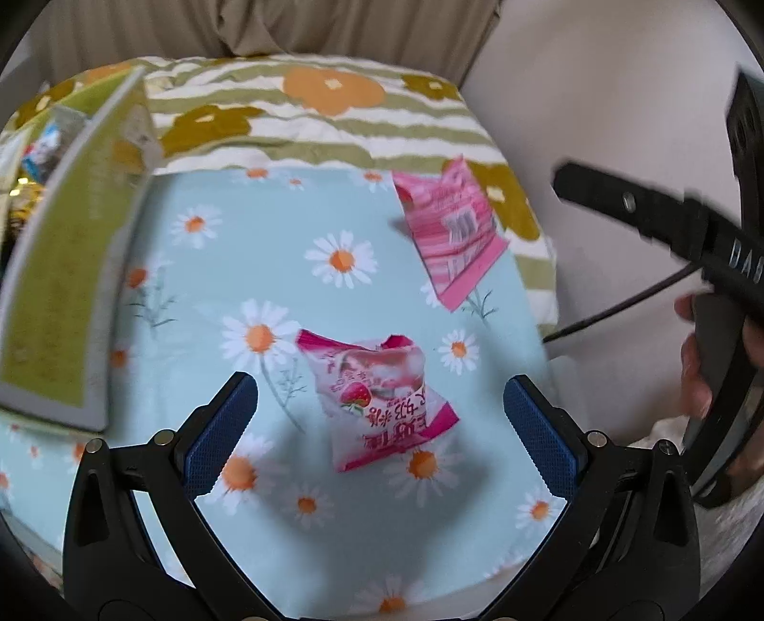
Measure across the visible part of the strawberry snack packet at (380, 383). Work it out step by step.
True size ≈ 8.5 cm
Opposite edges: (320, 402), (424, 370)
Size in pixels = √((424 − 320)² + (402 − 370)²) = 109 px
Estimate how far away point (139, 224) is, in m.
0.228
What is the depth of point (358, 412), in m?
0.196
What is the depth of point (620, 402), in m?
0.512
